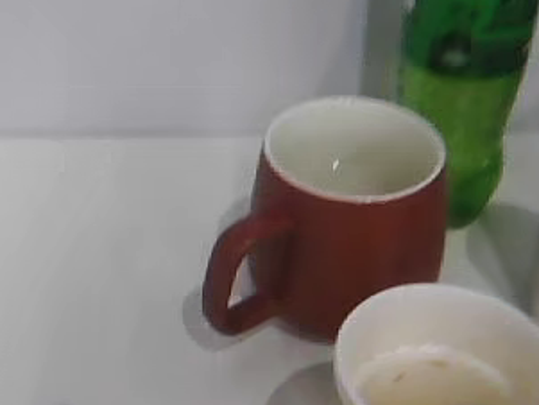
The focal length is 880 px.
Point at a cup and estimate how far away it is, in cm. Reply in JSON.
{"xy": [342, 226], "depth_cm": 35.6}
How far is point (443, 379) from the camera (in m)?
0.316
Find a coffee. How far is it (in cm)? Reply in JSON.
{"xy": [414, 387], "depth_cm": 31.4}
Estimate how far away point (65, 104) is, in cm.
52.3
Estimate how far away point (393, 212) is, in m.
0.353
